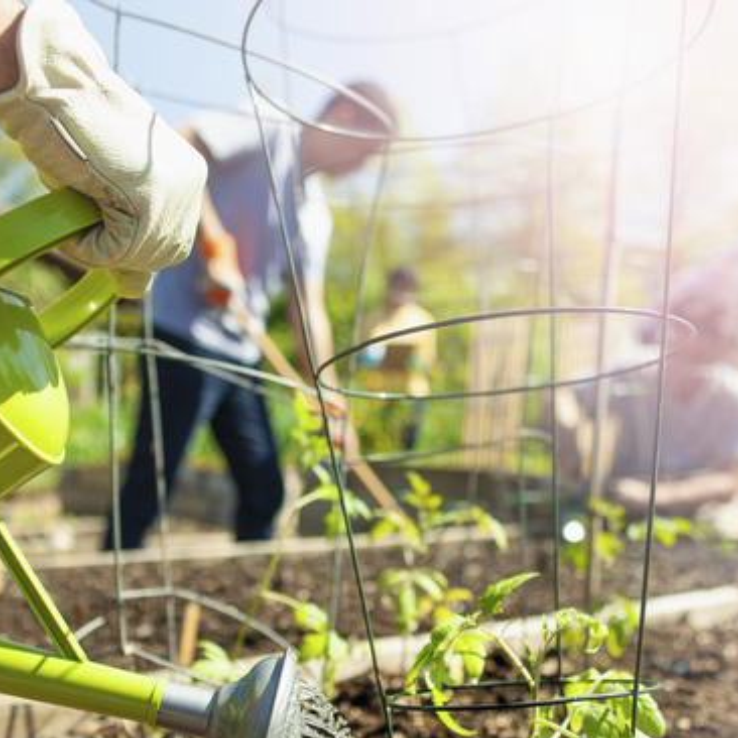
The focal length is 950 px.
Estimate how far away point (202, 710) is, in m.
0.850
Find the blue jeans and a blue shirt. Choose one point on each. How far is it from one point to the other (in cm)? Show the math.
Blue jeans: at (182, 426), depth ≈ 219.4 cm
Blue shirt: at (251, 228), depth ≈ 232.6 cm
Gap in the image plane ≈ 51.1 cm
Depth gap = 232.6 − 219.4 = 13.2 cm
Straight-line distance = √(gap in the image plane² + depth gap²) = √(51.1² + 13.2²) = 52.8 cm
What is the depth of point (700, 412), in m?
3.287
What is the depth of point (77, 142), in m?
0.802
